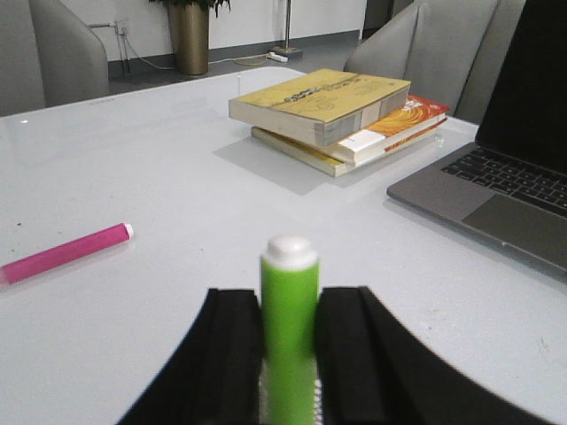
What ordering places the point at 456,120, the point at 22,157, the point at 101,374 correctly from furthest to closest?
the point at 456,120
the point at 22,157
the point at 101,374

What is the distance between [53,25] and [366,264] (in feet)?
2.782

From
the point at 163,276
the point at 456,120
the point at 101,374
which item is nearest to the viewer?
the point at 101,374

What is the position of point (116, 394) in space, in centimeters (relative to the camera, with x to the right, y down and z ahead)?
(-9.5, 11.1, 25.4)

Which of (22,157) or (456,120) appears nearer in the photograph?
(22,157)

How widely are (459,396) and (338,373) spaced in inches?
0.82

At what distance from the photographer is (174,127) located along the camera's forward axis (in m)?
0.614

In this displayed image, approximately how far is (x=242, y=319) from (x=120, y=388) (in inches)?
7.86

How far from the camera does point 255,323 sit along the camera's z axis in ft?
0.323

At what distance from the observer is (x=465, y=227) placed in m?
0.413

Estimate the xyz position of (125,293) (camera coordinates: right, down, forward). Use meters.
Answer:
(-0.115, 0.068, 0.325)

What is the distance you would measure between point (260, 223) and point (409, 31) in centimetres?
76.3

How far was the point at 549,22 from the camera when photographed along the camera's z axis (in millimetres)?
507

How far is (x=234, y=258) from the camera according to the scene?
36.7 cm

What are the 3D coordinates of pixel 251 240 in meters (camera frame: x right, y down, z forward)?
(-0.026, 0.034, 0.391)

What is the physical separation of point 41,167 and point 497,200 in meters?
0.493

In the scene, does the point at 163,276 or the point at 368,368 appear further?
the point at 163,276

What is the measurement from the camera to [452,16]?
0.955m

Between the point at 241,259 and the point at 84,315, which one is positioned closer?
the point at 84,315

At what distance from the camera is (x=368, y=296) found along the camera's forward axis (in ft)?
0.345

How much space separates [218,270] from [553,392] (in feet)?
0.793

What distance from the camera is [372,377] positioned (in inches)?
3.19

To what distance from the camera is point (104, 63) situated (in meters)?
0.961
